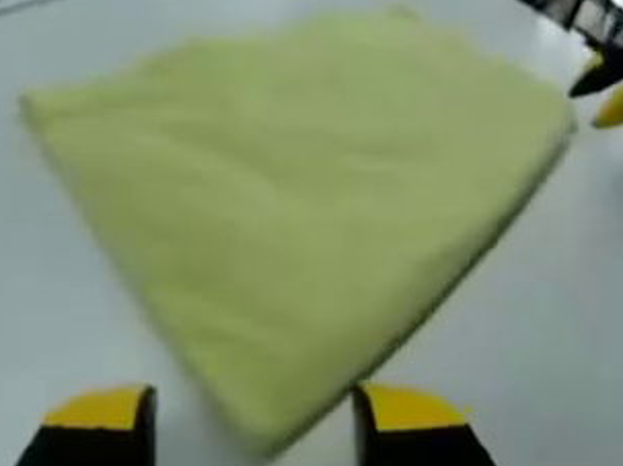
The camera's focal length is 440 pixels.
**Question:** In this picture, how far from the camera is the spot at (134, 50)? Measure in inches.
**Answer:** 10 inches, roughly.

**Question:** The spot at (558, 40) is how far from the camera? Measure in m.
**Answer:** 0.51 meters, roughly.

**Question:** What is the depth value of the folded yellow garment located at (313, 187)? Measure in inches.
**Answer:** 8 inches or so.

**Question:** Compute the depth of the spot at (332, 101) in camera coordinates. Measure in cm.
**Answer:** The camera is 26 centimeters from the spot at (332, 101).

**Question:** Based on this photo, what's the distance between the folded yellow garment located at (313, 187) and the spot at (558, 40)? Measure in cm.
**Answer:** Best guess: 53 centimeters.

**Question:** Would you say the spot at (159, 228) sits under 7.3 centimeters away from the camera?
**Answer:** Nope

